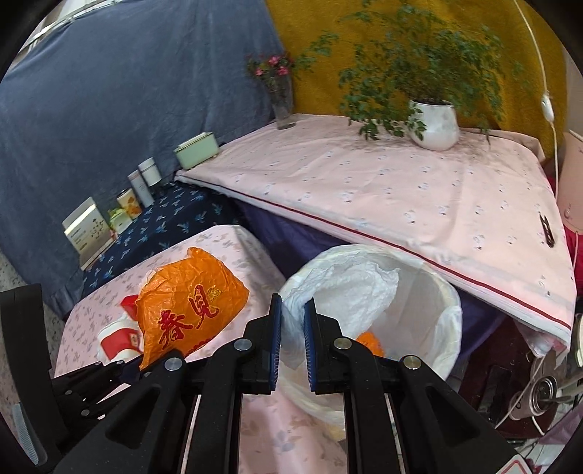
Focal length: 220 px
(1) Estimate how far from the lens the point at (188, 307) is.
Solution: About 0.170 m from the camera.
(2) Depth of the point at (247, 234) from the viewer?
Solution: Around 0.562 m.
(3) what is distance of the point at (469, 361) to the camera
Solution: Estimated at 0.403 m.
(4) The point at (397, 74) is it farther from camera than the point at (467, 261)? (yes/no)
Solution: yes
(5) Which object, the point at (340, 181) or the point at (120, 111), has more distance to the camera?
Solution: The point at (120, 111) sits farther back.
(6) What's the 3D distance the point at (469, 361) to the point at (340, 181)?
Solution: Approximately 0.584 m.
